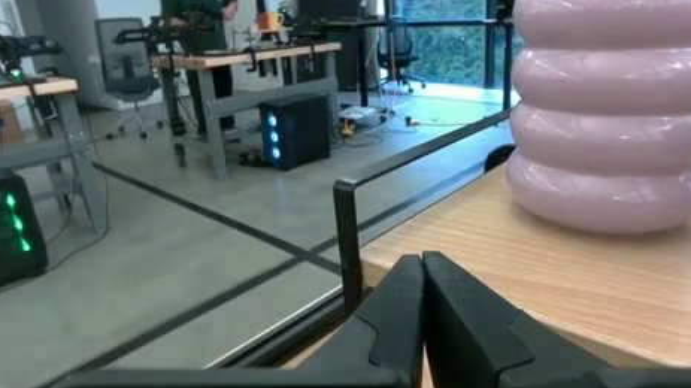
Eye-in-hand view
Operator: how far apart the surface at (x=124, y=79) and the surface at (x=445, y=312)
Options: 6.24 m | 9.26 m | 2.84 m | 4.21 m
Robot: 4.21 m
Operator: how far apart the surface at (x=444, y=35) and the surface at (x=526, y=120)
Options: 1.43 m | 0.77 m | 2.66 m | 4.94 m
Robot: 4.94 m
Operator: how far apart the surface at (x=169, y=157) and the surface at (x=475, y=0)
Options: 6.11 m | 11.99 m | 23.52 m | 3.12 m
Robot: 3.12 m
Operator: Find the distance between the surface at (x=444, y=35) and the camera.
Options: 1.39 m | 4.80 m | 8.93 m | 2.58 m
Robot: 4.80 m
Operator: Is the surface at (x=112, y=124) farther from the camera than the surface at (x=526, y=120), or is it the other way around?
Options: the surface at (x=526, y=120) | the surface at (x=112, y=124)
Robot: the surface at (x=112, y=124)
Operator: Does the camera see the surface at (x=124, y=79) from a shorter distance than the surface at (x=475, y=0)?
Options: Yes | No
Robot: Yes
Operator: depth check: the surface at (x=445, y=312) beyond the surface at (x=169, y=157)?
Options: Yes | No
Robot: No
